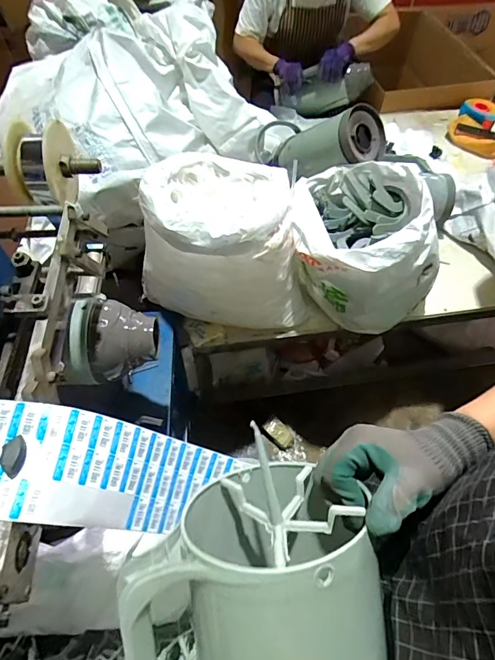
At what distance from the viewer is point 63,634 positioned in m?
0.75

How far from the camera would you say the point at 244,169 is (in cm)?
103.5

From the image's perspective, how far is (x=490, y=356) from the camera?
1756mm

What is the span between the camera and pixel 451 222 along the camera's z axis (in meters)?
1.36

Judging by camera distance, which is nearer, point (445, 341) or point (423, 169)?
point (423, 169)

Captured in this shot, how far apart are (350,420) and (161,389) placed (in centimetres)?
94.2

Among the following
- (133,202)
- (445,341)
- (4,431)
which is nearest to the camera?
(4,431)

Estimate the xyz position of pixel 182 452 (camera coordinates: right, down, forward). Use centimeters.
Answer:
(-8.6, 16.0, 55.5)

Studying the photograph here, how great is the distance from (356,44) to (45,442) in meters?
1.81

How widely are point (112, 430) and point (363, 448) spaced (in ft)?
0.89

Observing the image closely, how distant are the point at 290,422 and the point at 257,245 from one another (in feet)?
3.25

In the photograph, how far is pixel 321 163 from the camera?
1.30 meters

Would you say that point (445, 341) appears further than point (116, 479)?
Yes

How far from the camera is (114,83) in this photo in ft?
3.46

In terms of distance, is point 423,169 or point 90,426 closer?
point 90,426

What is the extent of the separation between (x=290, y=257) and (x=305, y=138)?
50.0 cm

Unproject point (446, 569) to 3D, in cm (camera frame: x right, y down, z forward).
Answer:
(13.4, 16.1, 28.8)

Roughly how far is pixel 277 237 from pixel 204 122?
53.2cm

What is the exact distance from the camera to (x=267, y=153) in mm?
1376

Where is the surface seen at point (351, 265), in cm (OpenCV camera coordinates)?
(23.2, -14.5, 92.4)

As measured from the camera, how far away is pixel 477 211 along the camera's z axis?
4.264 ft

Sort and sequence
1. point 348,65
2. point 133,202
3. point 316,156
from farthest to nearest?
point 348,65 → point 316,156 → point 133,202

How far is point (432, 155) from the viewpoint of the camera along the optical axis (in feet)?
5.12
